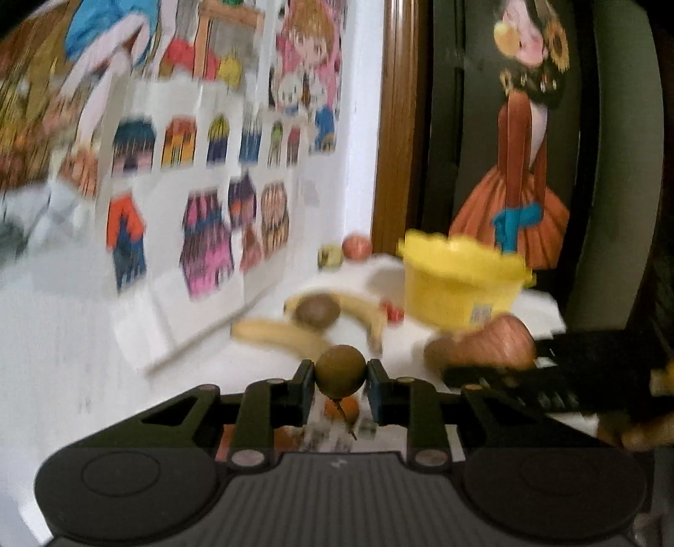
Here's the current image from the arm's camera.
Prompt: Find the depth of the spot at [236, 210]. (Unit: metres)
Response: Somewhere near 0.343 m.

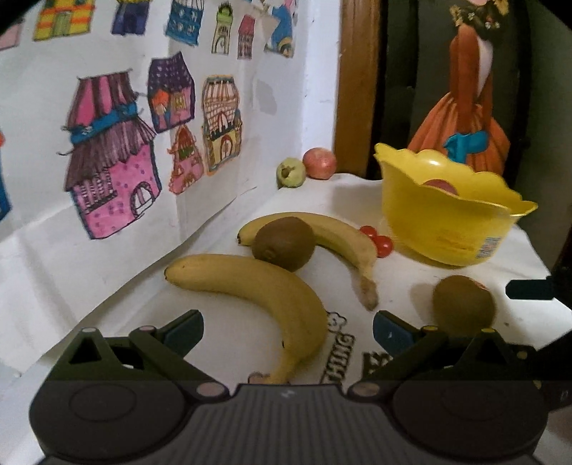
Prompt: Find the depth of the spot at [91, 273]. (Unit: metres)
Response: Somewhere near 0.141 m.

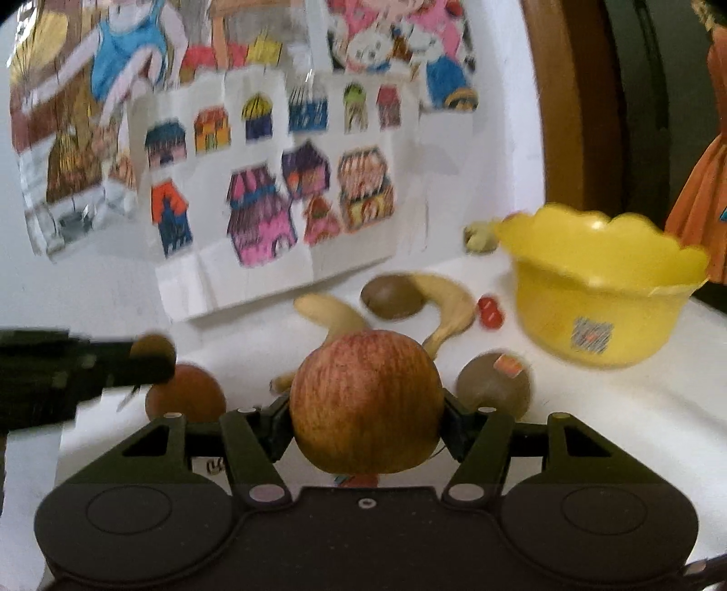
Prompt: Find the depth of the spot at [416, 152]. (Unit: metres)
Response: Somewhere near 0.437 m.

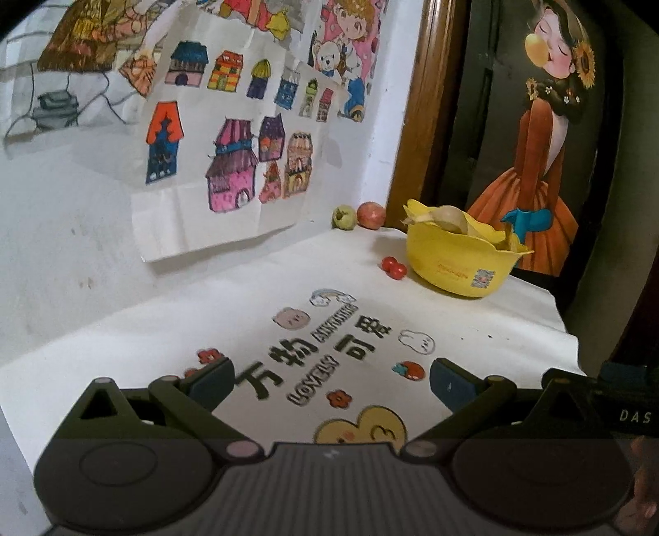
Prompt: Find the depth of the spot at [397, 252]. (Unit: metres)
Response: Somewhere near 0.571 m.

